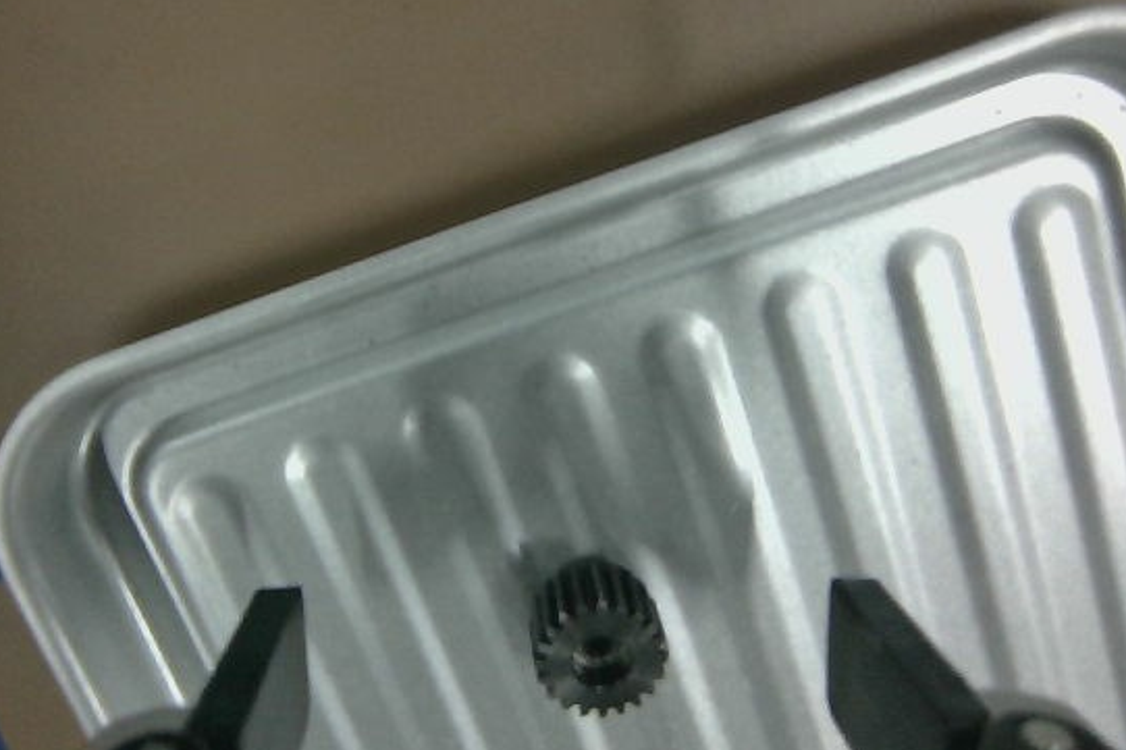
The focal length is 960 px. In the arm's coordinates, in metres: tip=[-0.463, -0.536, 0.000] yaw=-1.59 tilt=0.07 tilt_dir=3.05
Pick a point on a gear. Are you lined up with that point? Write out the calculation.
Gear: at (599, 638)
Going straight down, the gripper lands at: (563, 620)
Offset right in the image ≈ 0.006 m
Offset up in the image ≈ 0.001 m
Image right, in the arm's axes = (cos(yaw), sin(yaw)) = (cos(-1.59), sin(-1.59)) = (-0.019, -1.000)
Image up, in the arm's axes = (-sin(yaw), cos(yaw)) = (1.000, -0.019)
Move = offset right × image right + offset up × image up = 0.006 × (-0.019, -1.000) + 0.001 × (1.000, -0.019) = (0.001, -0.006) m
New position = tip + move = (-0.463, -0.536) + (0.001, -0.006) = (-0.462, -0.542) m
Length of the move = √(0.001² + (-0.006)²) = 0.006 m
Lined up (within 0.02 m)? 0.006 < 0.02, so yes
